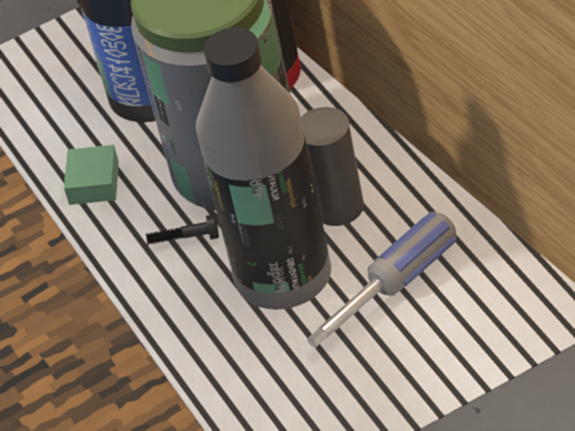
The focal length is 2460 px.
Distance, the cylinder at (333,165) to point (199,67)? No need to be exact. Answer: 10 cm
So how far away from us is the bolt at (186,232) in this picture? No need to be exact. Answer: 149 cm
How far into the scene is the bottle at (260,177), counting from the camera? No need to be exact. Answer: 137 cm
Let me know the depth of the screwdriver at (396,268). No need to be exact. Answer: 143 cm
